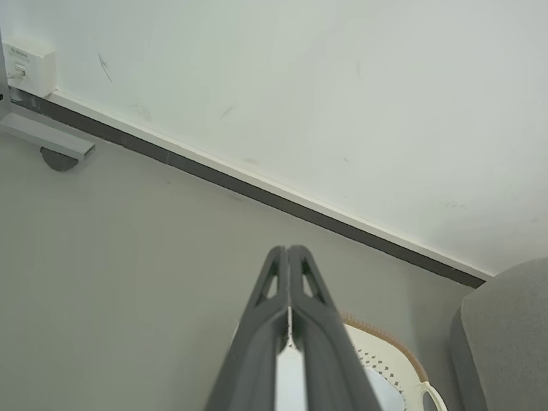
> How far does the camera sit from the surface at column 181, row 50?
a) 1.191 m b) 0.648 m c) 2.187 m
b
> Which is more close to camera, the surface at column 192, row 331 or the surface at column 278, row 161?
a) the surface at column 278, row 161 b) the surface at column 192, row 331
b
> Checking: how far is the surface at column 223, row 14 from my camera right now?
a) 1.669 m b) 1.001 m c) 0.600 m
c
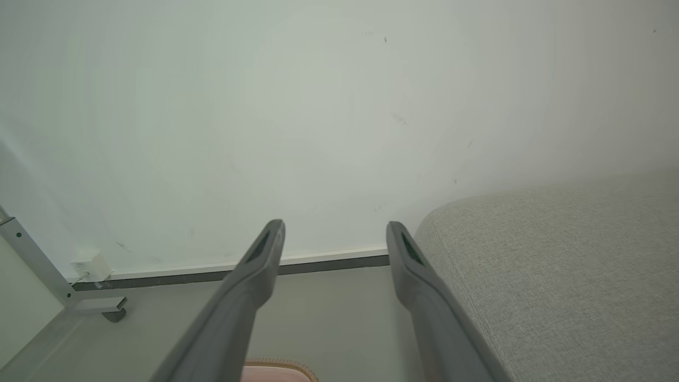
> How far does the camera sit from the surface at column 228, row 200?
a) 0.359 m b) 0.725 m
b
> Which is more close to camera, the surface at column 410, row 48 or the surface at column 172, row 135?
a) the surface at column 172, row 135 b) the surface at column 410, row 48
b
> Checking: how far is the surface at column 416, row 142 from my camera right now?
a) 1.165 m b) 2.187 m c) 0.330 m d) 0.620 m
d
